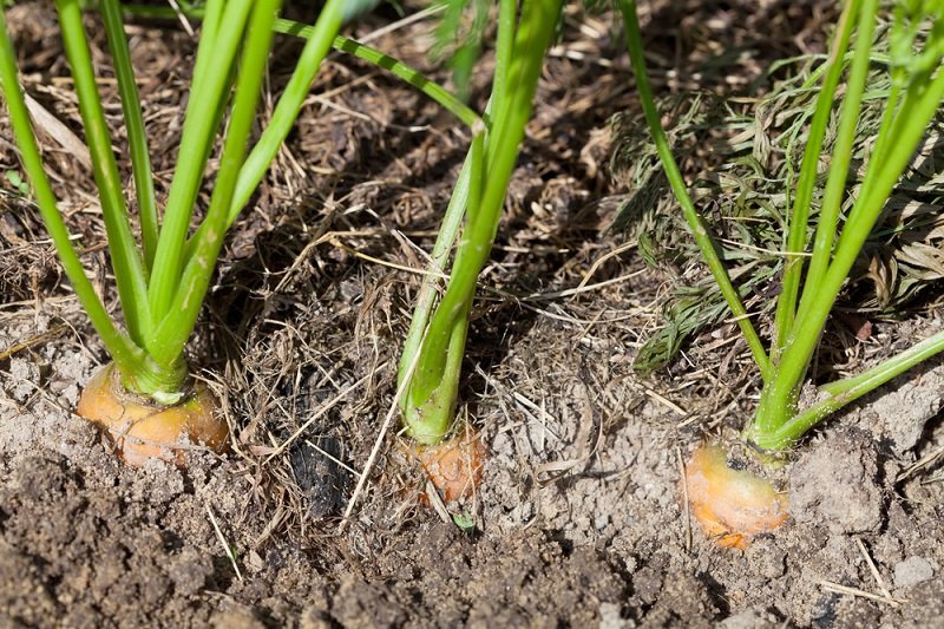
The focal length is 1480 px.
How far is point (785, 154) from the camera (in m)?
0.426
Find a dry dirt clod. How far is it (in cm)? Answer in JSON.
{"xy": [838, 485], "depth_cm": 39.8}
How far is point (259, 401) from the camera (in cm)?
41.3
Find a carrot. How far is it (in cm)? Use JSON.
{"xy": [151, 420], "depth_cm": 39.3}
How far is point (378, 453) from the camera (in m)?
0.413
